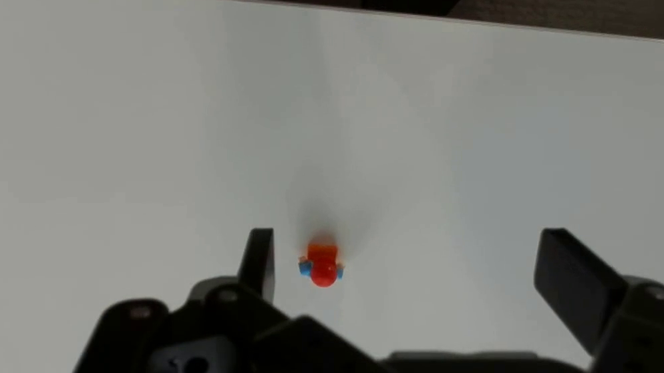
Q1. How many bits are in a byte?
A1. Eight bits

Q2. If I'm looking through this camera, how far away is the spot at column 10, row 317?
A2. 249 millimeters

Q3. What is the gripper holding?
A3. The gripper isn't holding anything.

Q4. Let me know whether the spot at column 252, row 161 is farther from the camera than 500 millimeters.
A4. No

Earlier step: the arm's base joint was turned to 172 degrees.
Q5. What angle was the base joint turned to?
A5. 172 degrees

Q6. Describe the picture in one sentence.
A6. A small red and orange object with blue parts, resembling a toy figure, sits on a white surface between the open black fingers of a gripper.

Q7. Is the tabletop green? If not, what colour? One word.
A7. White

